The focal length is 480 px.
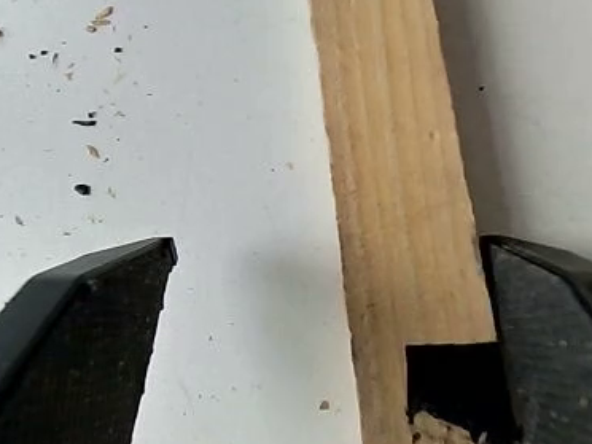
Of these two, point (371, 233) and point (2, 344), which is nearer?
point (2, 344)

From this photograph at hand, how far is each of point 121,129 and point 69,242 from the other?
0.03 m

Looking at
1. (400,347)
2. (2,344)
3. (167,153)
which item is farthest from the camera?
(167,153)

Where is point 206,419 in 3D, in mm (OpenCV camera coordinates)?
(-20, 44, 109)

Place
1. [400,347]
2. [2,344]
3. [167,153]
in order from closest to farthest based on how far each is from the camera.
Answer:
[2,344], [400,347], [167,153]

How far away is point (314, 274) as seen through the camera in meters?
0.11

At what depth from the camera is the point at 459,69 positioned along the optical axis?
0.11 m

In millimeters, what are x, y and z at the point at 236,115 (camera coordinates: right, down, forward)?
(-15, -27, 124)

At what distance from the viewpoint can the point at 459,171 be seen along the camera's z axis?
0.10 meters

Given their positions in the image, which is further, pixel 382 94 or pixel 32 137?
pixel 32 137

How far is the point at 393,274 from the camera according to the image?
96 mm

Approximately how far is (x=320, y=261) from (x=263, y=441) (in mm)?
41

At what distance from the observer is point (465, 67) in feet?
0.38

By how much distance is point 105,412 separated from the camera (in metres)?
0.07

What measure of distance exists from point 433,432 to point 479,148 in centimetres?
6.2

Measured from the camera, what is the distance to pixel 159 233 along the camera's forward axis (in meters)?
0.12

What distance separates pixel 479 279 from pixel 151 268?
0.06 metres

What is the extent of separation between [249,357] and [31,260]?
0.06 metres

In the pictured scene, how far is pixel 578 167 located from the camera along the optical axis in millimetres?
105

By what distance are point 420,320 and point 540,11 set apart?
80 mm

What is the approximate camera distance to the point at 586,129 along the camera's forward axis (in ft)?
0.35

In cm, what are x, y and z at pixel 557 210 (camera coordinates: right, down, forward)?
(5.8, -0.2, 10.4)

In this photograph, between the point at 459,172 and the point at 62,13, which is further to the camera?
the point at 62,13
